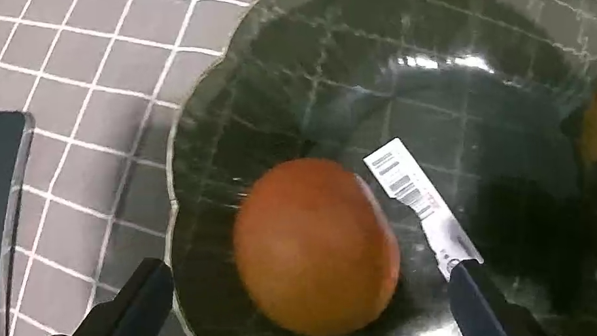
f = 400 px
Query: Compared with the orange at <318, 246>, is the barcode sticker at <410, 183> on the right or the left in the picture?
Result: right
Query: To reach the barcode sticker at <410, 183> in this image, which way should the orange at <318, 246> go vertically?
Result: up
Query: For the orange at <318, 246> to reach the barcode sticker at <410, 183>, which depth direction relative to the camera is needed: farther or closer?
Result: farther
